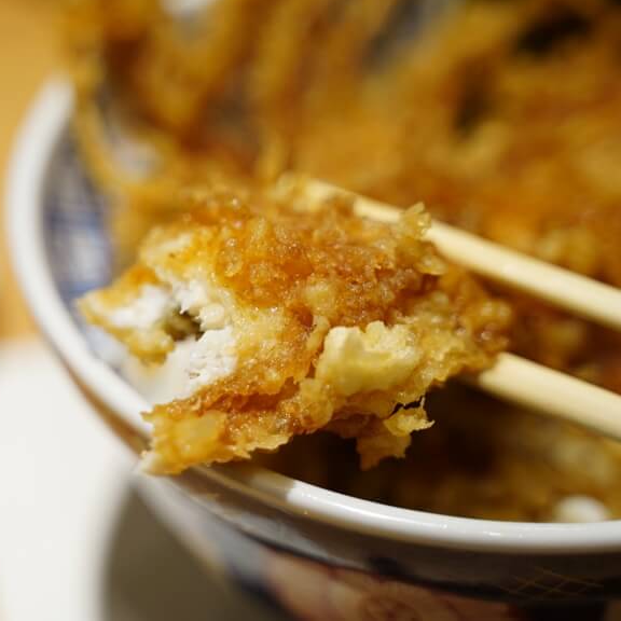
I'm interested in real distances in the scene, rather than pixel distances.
As the crow flies, the point at (593, 218) to the point at (329, 366) is 3 inches.
The point at (344, 283) is at a depth of 7 inches.
In this image, the depth of the tempura piece seen at (293, 328) is roughly 7 inches.
The camera depth at the point at (593, 218) is 9 inches.
The picture puts the point at (329, 366) at a depth of 6 inches.
The camera sees the point at (233, 438) at a depth of 6 inches.
